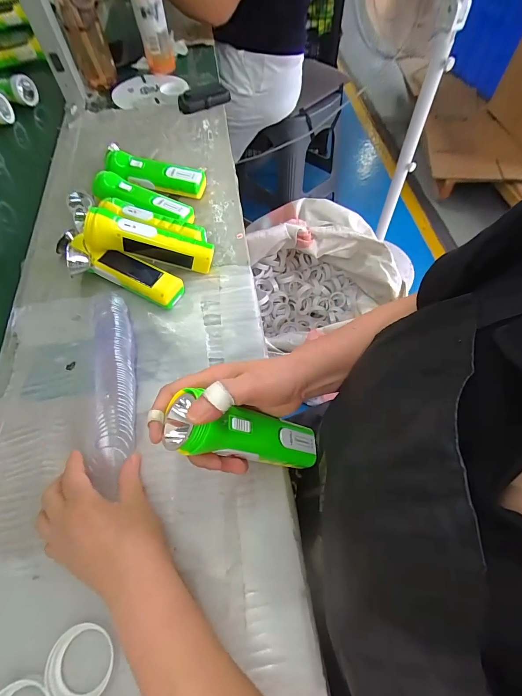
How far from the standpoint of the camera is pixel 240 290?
1.523 feet

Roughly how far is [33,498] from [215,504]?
0.584 feet

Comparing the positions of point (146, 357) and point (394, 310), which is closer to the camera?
point (394, 310)

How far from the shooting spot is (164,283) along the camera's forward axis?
0.429 m

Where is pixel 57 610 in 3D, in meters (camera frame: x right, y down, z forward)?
(-0.176, 0.228, 0.293)

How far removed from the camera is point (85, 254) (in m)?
0.413

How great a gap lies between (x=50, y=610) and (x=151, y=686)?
0.432 feet

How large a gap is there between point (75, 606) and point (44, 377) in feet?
0.767

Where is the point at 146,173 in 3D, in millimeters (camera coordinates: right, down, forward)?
(-168, -257, 497)

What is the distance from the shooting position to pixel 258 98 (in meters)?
0.847

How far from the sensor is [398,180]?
3.223 ft

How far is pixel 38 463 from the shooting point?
0.346 meters

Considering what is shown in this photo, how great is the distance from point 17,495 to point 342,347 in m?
0.353

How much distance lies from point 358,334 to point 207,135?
454 millimetres

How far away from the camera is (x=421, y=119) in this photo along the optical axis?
2.625ft

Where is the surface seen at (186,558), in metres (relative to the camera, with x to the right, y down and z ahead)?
(-0.069, 0.195, 0.313)

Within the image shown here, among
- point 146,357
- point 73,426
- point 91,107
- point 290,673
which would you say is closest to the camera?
point 290,673

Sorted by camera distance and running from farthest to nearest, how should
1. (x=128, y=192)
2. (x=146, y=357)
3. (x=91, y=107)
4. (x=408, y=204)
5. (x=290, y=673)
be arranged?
(x=408, y=204)
(x=91, y=107)
(x=128, y=192)
(x=146, y=357)
(x=290, y=673)

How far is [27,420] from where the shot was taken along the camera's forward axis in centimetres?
36.8

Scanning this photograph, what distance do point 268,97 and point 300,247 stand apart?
15.73 inches

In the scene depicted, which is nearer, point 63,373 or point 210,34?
point 63,373

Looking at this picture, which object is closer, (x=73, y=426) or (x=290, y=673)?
(x=290, y=673)

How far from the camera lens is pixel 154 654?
226mm
